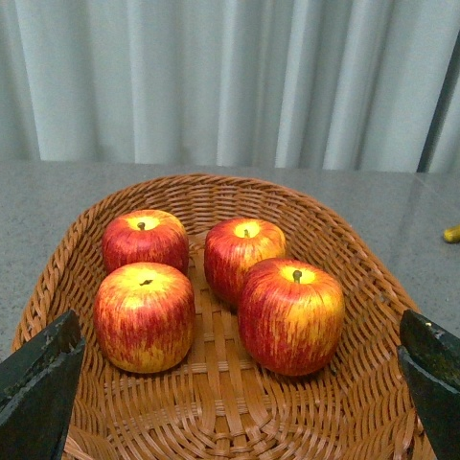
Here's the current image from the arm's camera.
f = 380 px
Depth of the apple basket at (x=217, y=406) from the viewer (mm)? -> Roughly 236 mm
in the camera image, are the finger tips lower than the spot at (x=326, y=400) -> No
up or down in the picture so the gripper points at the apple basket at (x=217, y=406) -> Down
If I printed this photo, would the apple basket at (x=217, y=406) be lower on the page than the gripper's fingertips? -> Yes
